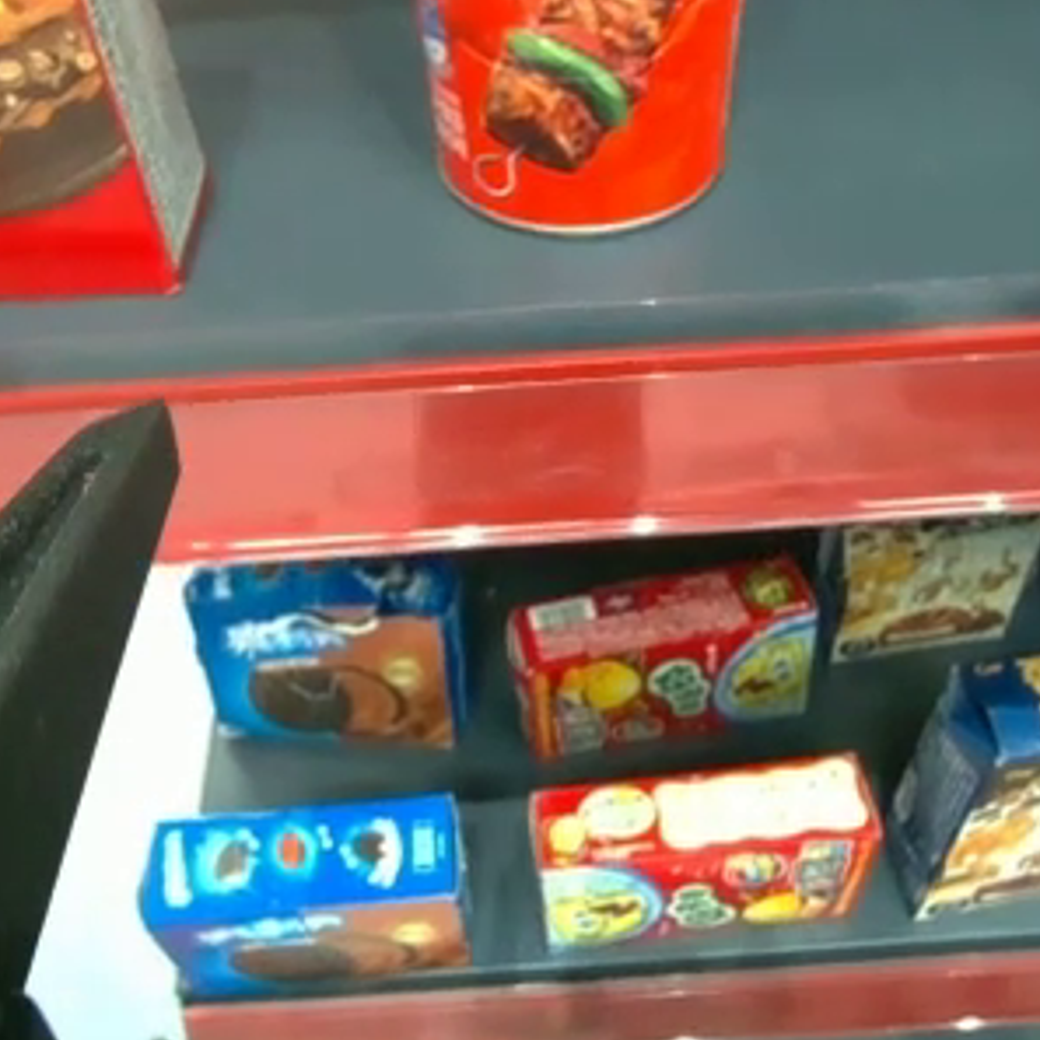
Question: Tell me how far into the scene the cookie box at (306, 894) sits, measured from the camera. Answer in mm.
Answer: The distance between the lens and the cookie box at (306, 894) is 466 mm.

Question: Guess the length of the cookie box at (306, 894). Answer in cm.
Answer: The real-world length of the cookie box at (306, 894) comes to approximately 13 cm.

